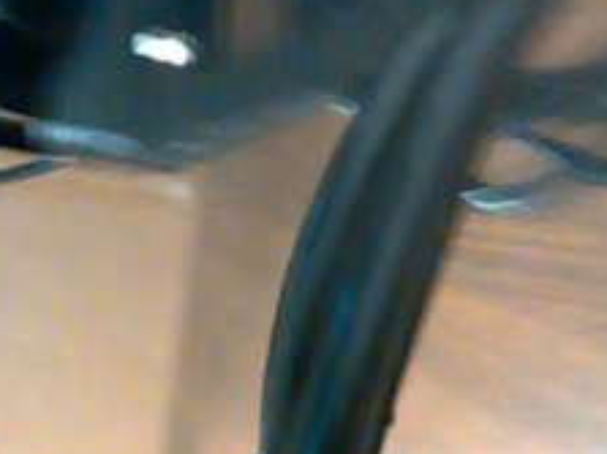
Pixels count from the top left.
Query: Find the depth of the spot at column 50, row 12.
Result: 167 millimetres
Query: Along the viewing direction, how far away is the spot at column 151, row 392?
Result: 872 millimetres
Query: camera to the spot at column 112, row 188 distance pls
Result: 831 millimetres
